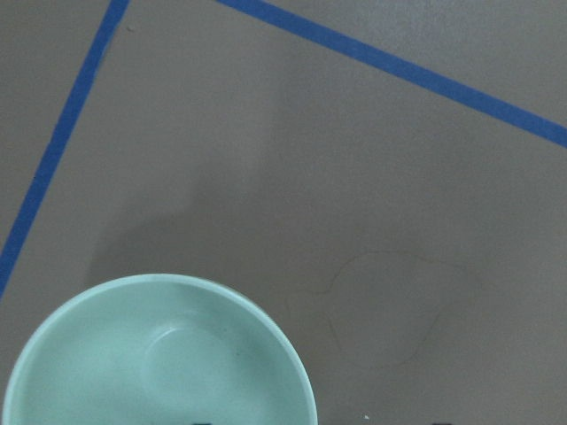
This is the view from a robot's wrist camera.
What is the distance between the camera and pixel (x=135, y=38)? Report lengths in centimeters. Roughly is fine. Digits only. 23
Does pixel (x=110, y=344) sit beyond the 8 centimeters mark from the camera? yes
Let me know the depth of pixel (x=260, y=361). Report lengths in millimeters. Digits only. 212
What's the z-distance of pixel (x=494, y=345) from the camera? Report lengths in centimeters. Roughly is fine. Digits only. 23
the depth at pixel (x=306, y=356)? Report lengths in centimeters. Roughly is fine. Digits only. 23
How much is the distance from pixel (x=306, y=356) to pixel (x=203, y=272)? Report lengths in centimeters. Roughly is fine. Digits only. 8
